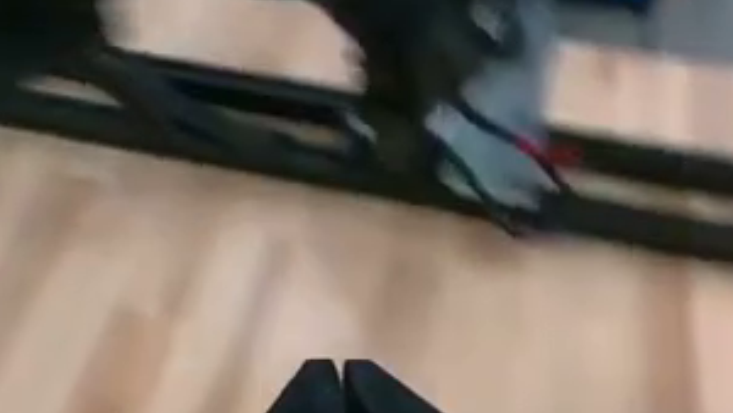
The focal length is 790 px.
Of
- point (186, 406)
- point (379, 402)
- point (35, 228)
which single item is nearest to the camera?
point (379, 402)

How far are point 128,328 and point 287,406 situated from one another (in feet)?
1.159

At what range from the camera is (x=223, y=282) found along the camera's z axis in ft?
1.448

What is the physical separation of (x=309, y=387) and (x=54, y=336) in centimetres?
35.8

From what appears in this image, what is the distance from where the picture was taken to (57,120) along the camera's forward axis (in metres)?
0.507

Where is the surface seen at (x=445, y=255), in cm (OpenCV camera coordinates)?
(4.4, 2.9, 46.5)

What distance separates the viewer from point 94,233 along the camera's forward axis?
0.459 meters

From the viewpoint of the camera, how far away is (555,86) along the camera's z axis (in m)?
0.566

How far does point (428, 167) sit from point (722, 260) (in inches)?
6.86

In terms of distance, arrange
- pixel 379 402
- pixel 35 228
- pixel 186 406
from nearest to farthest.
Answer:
1. pixel 379 402
2. pixel 186 406
3. pixel 35 228

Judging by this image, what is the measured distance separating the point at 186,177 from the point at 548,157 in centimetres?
22.0

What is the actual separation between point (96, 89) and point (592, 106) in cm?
32.3

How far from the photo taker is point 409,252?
465 mm

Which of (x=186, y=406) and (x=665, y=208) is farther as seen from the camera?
(x=665, y=208)

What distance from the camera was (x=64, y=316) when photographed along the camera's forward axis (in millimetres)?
418

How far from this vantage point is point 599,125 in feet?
1.772

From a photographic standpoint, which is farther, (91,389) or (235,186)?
(235,186)

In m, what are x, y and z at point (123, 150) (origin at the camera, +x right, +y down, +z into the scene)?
(-0.158, -0.036, 0.506)

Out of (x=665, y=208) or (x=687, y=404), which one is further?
(x=665, y=208)

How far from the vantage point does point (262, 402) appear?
39.3 cm

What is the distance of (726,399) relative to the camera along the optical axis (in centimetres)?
41.4

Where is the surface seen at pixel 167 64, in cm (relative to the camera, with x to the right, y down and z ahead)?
(-13.7, -9.6, 53.9)

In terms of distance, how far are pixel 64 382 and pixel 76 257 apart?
8.3 centimetres
